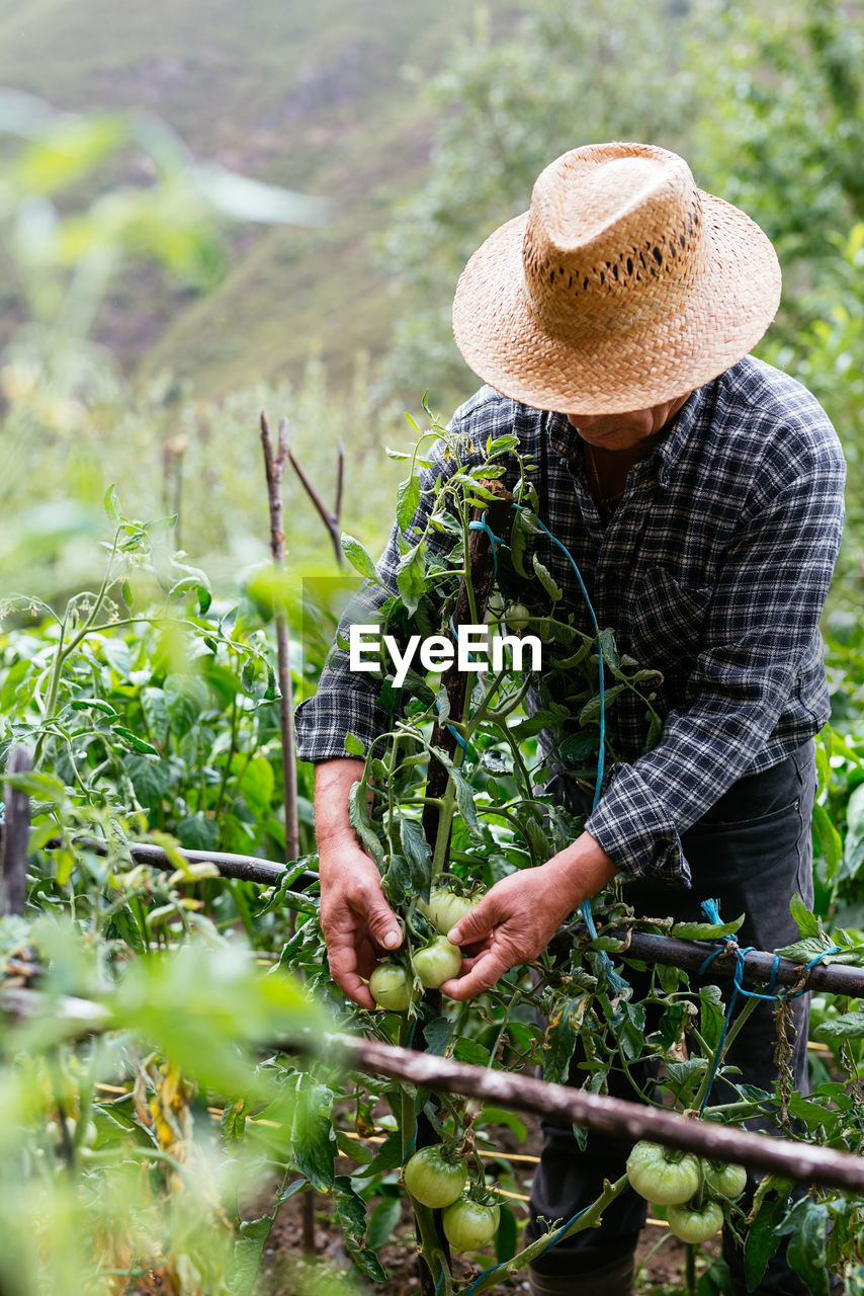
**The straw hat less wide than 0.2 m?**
No.

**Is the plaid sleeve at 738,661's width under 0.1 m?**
No.

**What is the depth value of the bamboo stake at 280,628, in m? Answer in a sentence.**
From where the picture was taken, the bamboo stake at 280,628 is about 2.09 m away.

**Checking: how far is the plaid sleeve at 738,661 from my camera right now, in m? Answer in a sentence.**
Looking through the camera, the plaid sleeve at 738,661 is about 1.73 m away.

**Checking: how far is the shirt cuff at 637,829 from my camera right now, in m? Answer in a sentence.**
Along the camera's viewing axis, the shirt cuff at 637,829 is 1.64 m out.

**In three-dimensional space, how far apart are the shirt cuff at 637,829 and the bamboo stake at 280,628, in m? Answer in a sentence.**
The shirt cuff at 637,829 and the bamboo stake at 280,628 are 0.64 m apart.

